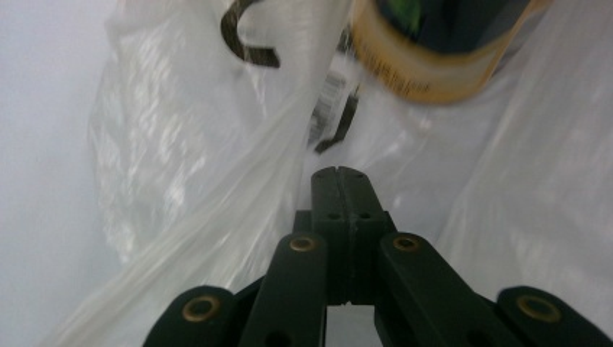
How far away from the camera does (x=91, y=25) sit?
144 mm

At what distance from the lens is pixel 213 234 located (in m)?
0.10

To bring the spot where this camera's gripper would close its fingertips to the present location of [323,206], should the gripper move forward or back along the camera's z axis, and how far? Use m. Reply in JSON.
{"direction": "back", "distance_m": 0.028}

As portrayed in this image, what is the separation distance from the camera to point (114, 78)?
0.385ft

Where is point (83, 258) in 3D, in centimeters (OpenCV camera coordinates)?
(-8.5, 3.2, 11.9)

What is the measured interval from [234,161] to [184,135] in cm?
2.0

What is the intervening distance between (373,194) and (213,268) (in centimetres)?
5.5

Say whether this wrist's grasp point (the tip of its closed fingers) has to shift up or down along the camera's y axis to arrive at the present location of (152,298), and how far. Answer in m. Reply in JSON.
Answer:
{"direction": "down", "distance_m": 0.031}

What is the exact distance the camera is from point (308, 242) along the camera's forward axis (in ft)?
0.24

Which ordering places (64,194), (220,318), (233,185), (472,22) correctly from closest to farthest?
(220,318) → (472,22) → (233,185) → (64,194)

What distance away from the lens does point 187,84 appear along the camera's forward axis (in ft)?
0.37

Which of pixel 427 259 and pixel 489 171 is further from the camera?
pixel 489 171

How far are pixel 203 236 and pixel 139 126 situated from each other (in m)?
0.04

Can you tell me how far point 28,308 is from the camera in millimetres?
115

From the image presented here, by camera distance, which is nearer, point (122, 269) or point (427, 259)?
point (427, 259)

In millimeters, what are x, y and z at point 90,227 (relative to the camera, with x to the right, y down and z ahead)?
(-84, 21, 121)

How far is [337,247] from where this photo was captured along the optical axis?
79mm

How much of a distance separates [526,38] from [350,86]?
0.09 metres

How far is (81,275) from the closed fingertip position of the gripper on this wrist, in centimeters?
10.0

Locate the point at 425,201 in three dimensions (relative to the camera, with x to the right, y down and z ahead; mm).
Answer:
(39, 9, 102)

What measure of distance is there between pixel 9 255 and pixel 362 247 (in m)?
0.14

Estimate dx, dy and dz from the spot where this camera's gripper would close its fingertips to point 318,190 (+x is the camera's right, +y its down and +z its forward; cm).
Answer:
(-0.6, -0.3, -2.1)

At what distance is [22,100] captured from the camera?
13.6cm

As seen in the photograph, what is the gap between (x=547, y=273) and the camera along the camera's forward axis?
90 millimetres

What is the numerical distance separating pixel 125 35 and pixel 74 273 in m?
0.09

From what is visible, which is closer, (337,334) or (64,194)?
(337,334)

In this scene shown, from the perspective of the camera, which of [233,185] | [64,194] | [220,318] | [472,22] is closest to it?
[220,318]
